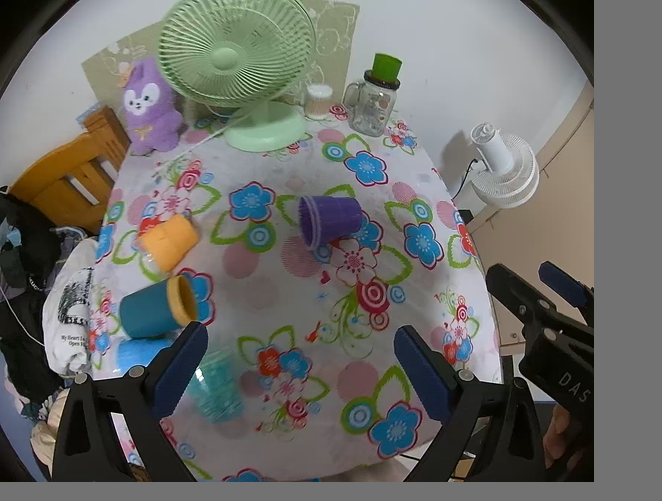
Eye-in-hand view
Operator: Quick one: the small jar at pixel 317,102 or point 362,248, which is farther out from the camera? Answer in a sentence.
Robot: The small jar at pixel 317,102 is deeper.
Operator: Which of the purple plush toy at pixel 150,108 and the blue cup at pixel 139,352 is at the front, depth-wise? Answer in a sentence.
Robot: The blue cup is nearer the lens.
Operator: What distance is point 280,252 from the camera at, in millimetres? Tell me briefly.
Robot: Roughly 323 mm from the viewpoint.
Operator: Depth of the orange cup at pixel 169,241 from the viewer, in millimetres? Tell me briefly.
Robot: Approximately 266 mm.
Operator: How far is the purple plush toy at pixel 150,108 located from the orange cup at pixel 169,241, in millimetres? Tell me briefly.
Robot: Somewhere around 299 mm.
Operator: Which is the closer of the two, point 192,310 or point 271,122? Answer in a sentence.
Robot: That would be point 192,310.
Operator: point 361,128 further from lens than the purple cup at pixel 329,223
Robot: yes
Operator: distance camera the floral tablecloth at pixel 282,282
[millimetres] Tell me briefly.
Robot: Roughly 308 mm from the viewpoint.
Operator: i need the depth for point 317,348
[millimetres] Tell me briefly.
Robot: Looks like 278 mm.
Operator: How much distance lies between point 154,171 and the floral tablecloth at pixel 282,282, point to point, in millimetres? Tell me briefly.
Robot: Estimated: 359 mm.
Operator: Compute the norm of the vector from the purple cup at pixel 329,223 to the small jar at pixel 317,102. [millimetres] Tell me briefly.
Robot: 312 mm
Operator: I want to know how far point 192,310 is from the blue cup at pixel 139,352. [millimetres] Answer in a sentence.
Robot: They're about 97 mm apart.
